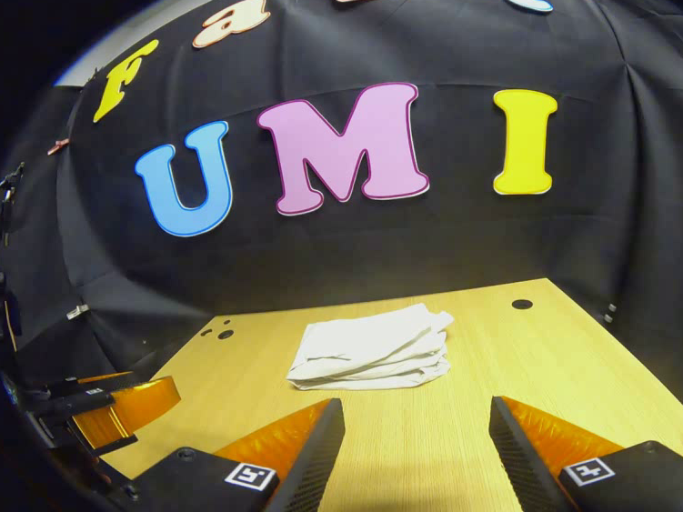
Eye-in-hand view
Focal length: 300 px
What's the depth of the spot at [226, 376] in this frame? (in mm) Leave out the unit.
Answer:
593
What's the range from the camera to the spot at [340, 110]? (in mm) Leave out the unit.
Answer:
555
the spot at [385, 129] vs the spot at [406, 470], which is further away
Answer:
spot at [385, 129]
distance from the spot at [535, 160] to the spot at [393, 267]? (in mm) Leave out the unit.
Answer:
472
For the spot at [535, 160] and the spot at [393, 267], which is farther from the camera?
Answer:
spot at [393, 267]
For this image, determine the depth of the spot at [311, 116]. (in mm) Leave out the unit.
Answer:
567
